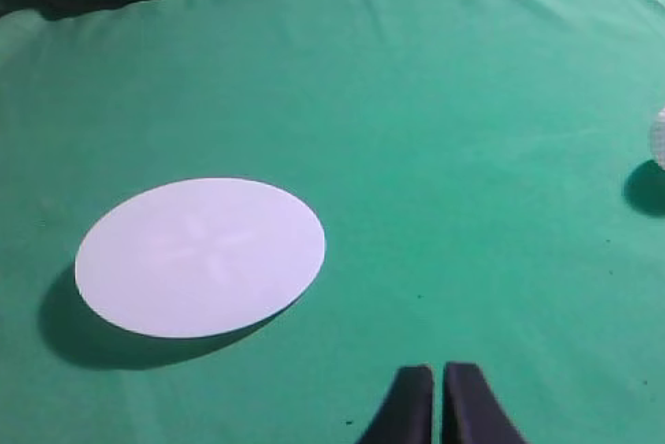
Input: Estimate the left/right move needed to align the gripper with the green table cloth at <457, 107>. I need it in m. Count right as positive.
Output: 0.015
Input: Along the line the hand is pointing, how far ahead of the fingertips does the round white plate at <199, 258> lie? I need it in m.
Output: 0.207
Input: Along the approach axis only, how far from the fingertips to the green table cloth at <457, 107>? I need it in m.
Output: 0.348
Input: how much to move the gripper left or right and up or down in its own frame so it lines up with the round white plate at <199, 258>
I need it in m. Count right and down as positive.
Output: (-0.117, 0.056)
